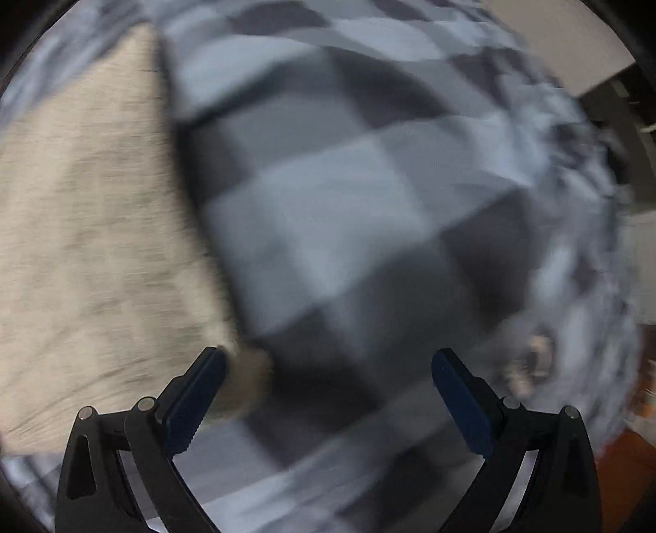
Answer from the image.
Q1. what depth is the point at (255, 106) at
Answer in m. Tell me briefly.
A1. From the viewpoint of this photo, the point at (255, 106) is 0.121 m away.

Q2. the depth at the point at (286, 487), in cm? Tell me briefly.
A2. The point at (286, 487) sits 11.8 cm from the camera.

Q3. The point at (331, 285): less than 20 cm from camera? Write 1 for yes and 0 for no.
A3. 1

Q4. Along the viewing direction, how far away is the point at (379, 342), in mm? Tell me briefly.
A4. Measured from the camera, the point at (379, 342) is 128 mm away.

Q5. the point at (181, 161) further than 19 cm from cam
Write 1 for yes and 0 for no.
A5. 0

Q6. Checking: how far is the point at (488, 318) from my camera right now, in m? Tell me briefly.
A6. The point at (488, 318) sits 0.138 m from the camera.

